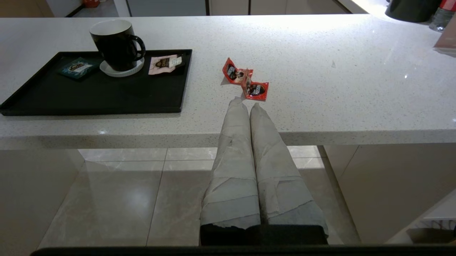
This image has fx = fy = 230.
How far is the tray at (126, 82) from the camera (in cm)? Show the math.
True span ≈ 34.0 cm
Opposite edges: (23, 84), (186, 81)
Apparent span = sqrt((186 - 23)^2 + (84 - 81)^2) = 163 px
Distance = focal length * true span / apparent span = 230 * 34.0 / 163 = 48.0 cm
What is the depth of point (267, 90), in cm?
48.4
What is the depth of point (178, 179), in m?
1.390
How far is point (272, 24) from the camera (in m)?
0.728
